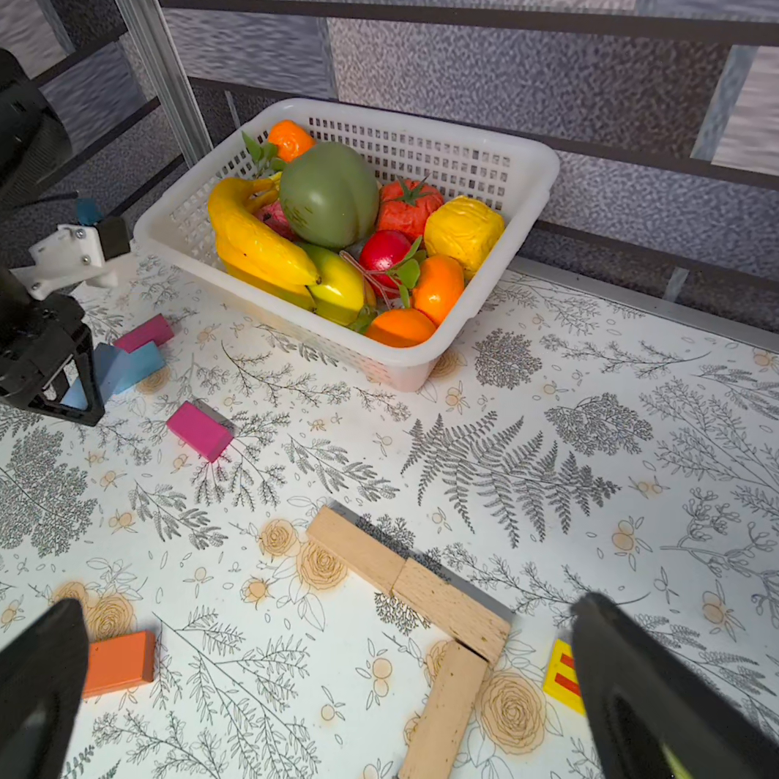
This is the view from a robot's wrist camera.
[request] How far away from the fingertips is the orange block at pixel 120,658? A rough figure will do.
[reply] Around 33 centimeters
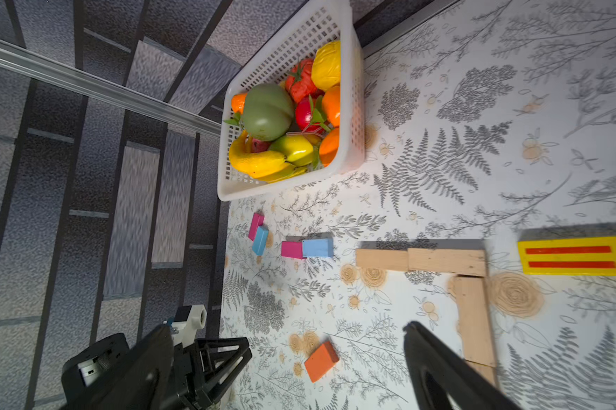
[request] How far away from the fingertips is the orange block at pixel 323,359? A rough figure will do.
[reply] Around 34 centimeters
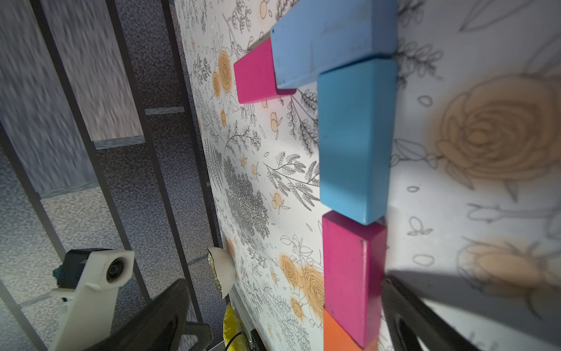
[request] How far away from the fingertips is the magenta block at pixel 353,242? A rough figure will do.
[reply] Around 4 centimeters
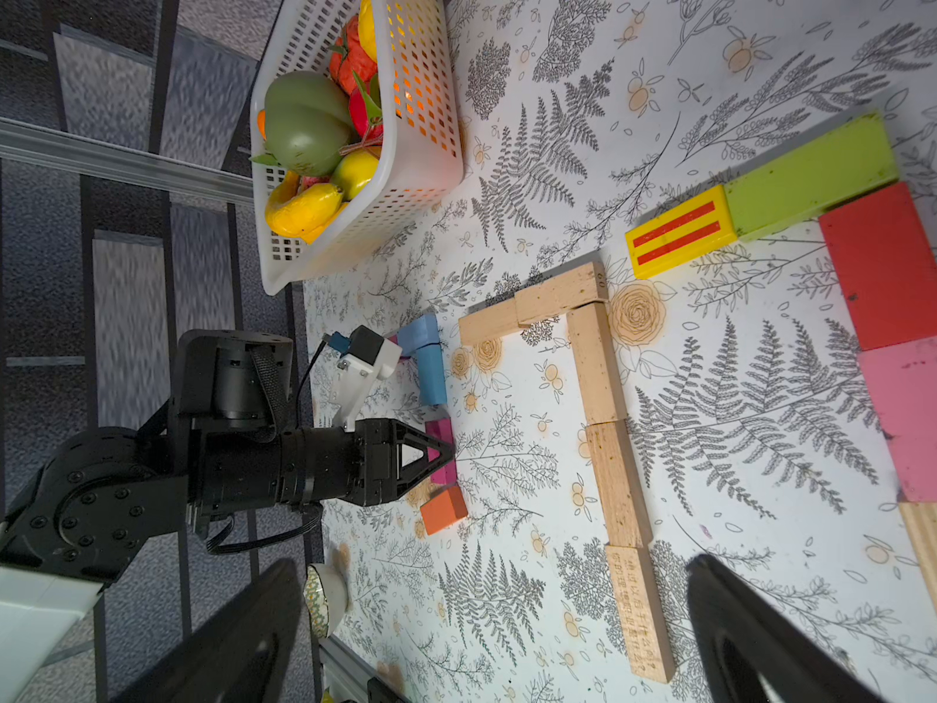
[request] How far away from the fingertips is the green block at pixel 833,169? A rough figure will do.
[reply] Around 22 centimeters
